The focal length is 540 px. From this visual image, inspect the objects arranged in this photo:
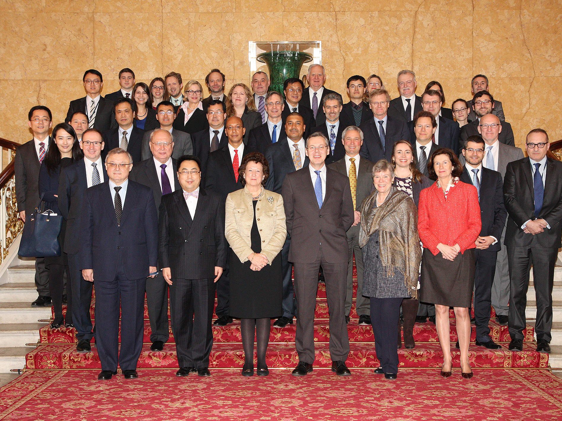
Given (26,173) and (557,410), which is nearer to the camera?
(557,410)

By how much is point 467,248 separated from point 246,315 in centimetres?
181

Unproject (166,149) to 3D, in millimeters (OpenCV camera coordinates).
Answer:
(-1042, -556, 4924)

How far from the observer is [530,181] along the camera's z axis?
4.85 metres

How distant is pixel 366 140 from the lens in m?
5.47

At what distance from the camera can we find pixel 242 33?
8892mm

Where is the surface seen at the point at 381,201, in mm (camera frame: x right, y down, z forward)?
(806, -73, 4354)

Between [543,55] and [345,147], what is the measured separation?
566 cm

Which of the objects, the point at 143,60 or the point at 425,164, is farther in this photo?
the point at 143,60

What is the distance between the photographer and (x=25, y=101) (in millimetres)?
8790

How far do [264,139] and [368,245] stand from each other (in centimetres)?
173

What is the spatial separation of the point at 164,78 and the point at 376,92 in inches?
176

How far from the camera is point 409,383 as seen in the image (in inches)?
163

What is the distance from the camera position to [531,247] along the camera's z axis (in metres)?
4.79

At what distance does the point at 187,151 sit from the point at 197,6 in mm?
4347

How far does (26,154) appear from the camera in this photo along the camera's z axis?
207 inches

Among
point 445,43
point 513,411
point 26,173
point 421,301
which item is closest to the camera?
point 513,411

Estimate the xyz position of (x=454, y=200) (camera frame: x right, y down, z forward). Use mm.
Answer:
(1364, -76, 4259)

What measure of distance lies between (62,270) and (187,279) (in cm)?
138

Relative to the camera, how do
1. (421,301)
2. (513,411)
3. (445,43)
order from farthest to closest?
(445,43) > (421,301) > (513,411)

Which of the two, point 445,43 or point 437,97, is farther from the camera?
point 445,43

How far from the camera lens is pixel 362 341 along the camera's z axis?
4.89 m

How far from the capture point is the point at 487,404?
3671 millimetres
